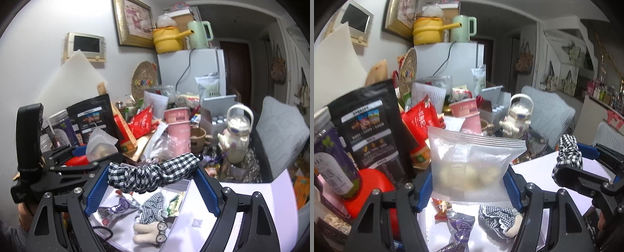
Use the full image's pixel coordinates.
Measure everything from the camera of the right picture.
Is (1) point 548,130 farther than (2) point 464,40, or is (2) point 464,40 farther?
(2) point 464,40

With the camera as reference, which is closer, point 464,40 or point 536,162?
point 536,162

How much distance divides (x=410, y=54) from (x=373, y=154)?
1.363 feet

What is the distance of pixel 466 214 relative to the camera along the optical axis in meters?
0.213

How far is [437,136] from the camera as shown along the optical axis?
102 millimetres

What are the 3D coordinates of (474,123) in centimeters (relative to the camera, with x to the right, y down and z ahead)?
(1.7, -2.1, 33.7)

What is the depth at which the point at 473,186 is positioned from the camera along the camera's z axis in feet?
0.315

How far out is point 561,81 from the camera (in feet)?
5.247

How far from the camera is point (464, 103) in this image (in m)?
0.326

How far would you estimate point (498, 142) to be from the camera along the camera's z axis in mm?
99

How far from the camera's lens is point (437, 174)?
0.306 feet

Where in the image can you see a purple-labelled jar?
[332,155]

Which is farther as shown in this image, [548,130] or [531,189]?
[548,130]

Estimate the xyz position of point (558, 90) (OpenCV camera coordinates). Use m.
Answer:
(1.701, -0.768, 1.673)

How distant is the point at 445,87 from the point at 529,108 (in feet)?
1.068

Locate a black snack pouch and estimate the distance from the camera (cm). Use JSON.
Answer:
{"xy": [370, 126], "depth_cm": 15.4}

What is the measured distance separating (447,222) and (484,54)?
12.898 feet

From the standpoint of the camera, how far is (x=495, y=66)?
10.492ft

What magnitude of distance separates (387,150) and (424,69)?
0.741 m
